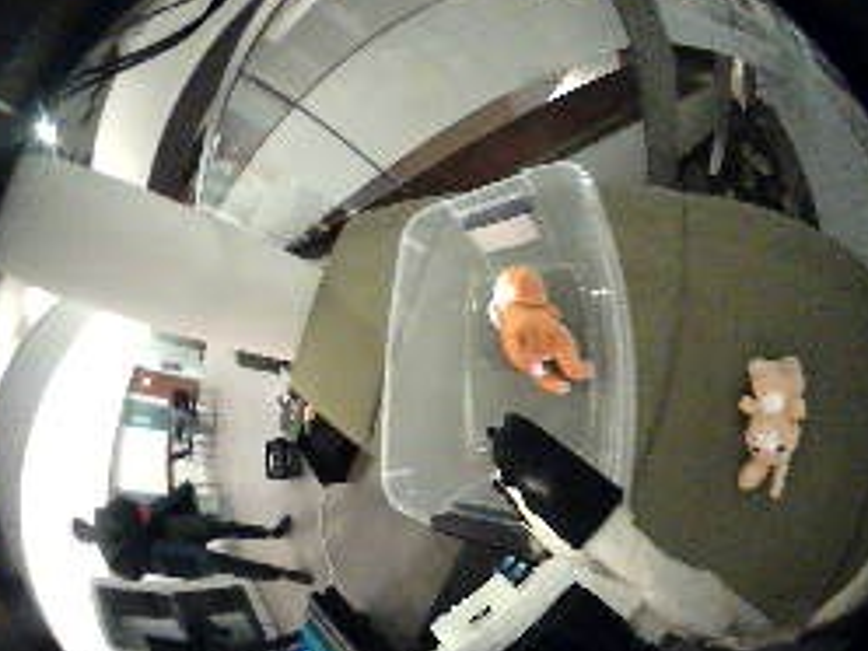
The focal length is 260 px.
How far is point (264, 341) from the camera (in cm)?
104.4
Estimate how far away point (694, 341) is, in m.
0.313
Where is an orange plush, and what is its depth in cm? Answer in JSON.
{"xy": [537, 344], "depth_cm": 34.8}
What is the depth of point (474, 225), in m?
0.403
